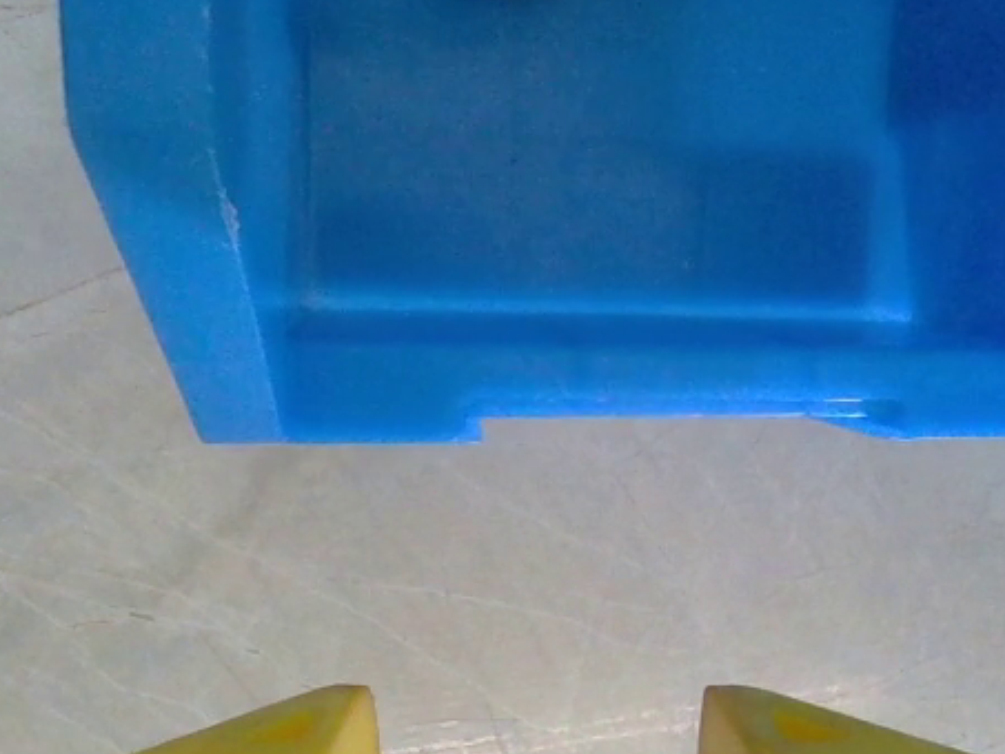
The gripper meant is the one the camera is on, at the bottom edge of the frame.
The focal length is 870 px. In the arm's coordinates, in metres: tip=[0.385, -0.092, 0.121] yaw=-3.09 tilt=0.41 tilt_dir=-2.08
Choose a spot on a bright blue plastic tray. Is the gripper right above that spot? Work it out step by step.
Bright blue plastic tray: pixel (881, 156)
Going straight down, the gripper lands at: (429, 518)
Error right in the picture ≈ 0.102 m
Error up in the picture ≈ 0.080 m
Picture right, in the arm's axes = (cos(yaw), sin(yaw)) = (cos(-3.09), sin(-3.09)) = (-0.999, -0.052)
Picture up, in the arm's axes = (-sin(yaw), cos(yaw)) = (0.052, -0.999)
Move = error right * picture right + error up * picture up = 0.102 * (-0.999, -0.052) + 0.080 * (0.052, -0.999) = (-0.098, -0.085) m
Goal = tip + move = (0.385, -0.092) + (-0.098, -0.085) = (0.287, -0.177) m
Distance to move = sqrt((-0.098)^2 + (-0.085)^2) = 0.130 m
Lined up (within 0.02 m)? 0.130 >= 0.02, so no
